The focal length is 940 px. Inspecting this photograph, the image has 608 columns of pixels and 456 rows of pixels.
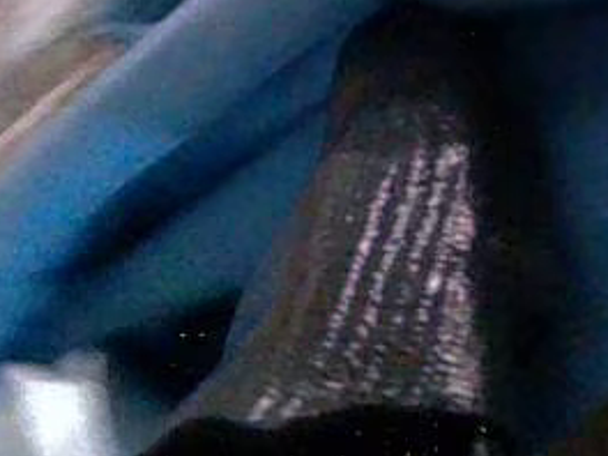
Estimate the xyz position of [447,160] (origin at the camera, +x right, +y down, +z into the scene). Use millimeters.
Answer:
(11, -5, 67)

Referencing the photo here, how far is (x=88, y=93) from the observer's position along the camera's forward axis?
4.33 inches

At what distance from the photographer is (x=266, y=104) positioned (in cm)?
9.9

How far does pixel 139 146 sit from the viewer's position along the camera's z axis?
104 millimetres

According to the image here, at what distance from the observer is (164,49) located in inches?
3.91

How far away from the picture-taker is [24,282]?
0.12 meters

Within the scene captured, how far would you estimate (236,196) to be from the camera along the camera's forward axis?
0.349 ft

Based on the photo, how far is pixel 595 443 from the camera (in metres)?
0.06

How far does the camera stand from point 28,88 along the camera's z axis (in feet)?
2.77

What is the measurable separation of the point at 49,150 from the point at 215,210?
20 mm

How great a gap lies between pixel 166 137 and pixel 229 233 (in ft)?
0.04

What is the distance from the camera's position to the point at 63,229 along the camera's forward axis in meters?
0.11

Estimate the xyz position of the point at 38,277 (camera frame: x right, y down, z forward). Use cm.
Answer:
(-3.1, 0.5, 11.8)

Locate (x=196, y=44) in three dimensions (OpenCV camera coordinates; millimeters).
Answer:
(-11, -19, 96)
